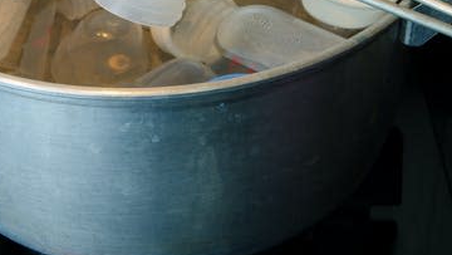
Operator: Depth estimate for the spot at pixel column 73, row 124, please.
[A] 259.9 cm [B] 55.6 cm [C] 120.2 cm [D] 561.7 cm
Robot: B
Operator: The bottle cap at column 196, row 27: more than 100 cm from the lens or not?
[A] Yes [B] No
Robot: B
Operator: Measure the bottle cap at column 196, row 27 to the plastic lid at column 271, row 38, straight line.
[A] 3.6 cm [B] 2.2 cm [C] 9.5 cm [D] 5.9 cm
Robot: A
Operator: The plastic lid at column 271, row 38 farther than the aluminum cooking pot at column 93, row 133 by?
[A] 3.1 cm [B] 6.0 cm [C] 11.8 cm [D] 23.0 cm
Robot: C
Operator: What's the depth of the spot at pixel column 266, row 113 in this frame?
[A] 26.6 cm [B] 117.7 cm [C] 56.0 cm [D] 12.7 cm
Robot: C
